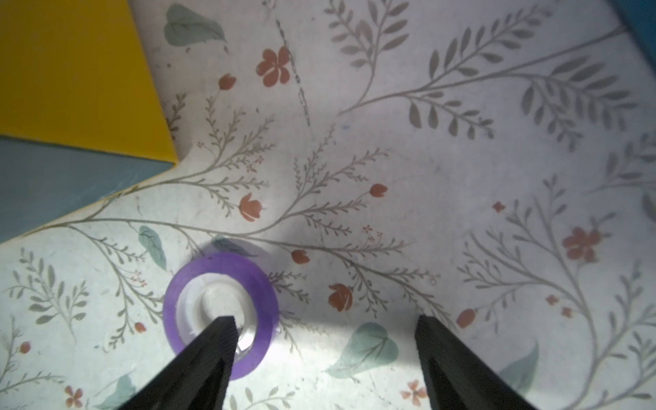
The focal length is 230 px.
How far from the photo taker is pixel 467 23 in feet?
0.303

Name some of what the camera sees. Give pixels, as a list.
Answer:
- purple roll (219, 312)

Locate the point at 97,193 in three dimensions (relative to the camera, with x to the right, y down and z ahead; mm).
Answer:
(-103, -3, 103)

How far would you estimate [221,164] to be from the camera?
109 mm

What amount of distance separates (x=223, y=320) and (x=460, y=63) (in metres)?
0.138

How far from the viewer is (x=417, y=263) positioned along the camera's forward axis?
9.8 centimetres

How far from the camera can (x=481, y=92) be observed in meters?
0.092

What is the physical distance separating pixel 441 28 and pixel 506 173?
6.1cm

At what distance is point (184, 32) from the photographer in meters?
0.109

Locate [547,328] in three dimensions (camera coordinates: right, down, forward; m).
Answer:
(0.090, 0.048, 0.092)

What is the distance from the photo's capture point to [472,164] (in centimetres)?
9.4

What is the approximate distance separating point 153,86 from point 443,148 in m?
0.127

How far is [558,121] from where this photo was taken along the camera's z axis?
0.089 metres

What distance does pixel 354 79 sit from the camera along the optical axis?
0.325 ft

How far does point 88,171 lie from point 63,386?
0.130 meters
